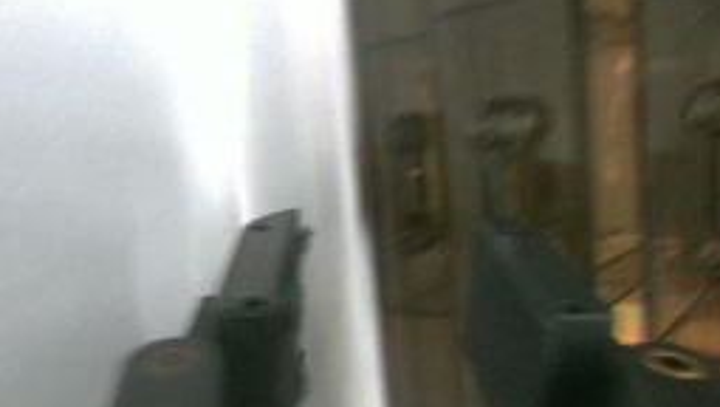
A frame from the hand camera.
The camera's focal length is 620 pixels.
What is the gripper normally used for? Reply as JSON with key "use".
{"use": "grasping and holding objects"}
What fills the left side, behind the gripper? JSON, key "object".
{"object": "a plain, pale surface"}
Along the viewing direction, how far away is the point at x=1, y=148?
I'd estimate 10.2 cm.
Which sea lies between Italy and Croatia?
The Adriatic Sea
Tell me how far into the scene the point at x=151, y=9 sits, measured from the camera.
Around 12.4 cm.
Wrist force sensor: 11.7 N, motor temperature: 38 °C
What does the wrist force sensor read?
The wrist force sensor reads 11.7 N.
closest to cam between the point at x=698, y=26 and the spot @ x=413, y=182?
The nearer one is the point at x=698, y=26.
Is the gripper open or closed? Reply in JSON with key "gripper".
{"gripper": "open"}
